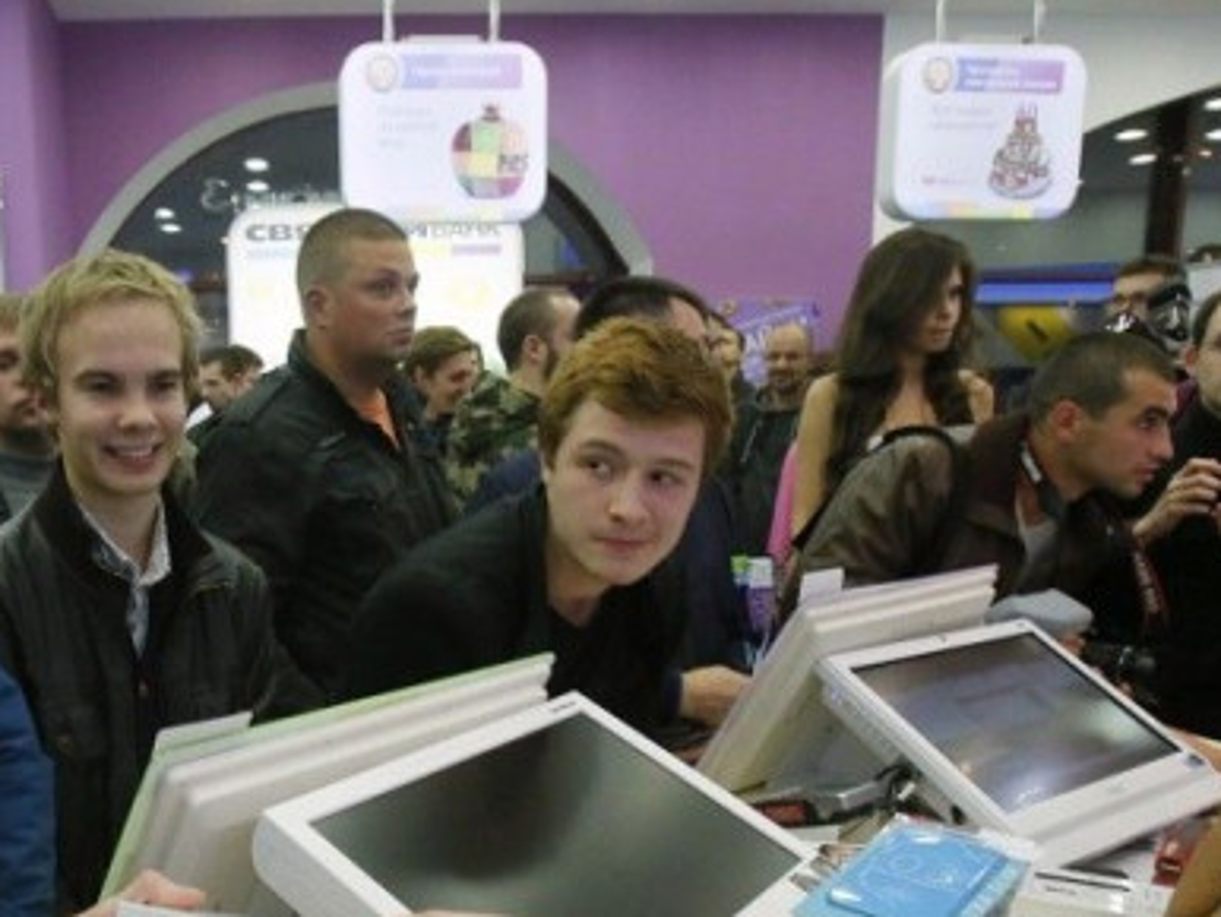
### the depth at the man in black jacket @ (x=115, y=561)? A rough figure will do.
From the viewpoint of this photo, the man in black jacket @ (x=115, y=561) is 176 centimetres away.

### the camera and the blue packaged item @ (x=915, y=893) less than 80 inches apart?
yes

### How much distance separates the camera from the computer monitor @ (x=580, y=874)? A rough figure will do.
The camera is separated from the computer monitor @ (x=580, y=874) by 117 centimetres.

